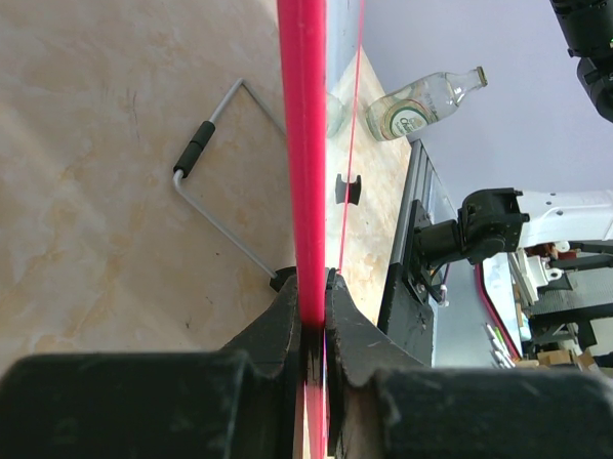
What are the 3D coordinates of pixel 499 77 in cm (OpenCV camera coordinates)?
(35.3, -27.8, 72.3)

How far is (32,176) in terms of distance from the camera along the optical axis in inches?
6.99

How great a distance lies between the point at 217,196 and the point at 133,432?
247mm

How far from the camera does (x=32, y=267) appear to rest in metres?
0.167

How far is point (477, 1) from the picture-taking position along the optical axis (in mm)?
663

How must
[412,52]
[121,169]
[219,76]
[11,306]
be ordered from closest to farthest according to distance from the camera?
1. [11,306]
2. [121,169]
3. [219,76]
4. [412,52]

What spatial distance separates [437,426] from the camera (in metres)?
0.036

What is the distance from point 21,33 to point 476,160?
0.808 meters

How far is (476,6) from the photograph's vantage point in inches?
26.28

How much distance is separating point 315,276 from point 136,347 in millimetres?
146

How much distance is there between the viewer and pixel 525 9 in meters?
0.651

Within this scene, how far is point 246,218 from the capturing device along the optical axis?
295 mm

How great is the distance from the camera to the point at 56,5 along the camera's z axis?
21.2cm

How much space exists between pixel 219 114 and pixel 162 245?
124 millimetres

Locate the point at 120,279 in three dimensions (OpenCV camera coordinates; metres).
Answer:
(-0.093, 0.025, 0.200)

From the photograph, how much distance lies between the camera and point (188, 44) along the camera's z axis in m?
0.295

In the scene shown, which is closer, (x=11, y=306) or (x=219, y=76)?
(x=11, y=306)

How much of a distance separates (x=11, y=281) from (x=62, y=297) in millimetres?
20

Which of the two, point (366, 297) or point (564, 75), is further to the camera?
point (564, 75)

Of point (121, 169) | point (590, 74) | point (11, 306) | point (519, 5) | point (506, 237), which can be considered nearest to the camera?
point (11, 306)

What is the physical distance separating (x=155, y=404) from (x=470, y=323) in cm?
82.3

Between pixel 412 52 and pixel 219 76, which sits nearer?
pixel 219 76

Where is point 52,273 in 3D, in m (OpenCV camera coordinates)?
(-0.110, 0.019, 0.174)
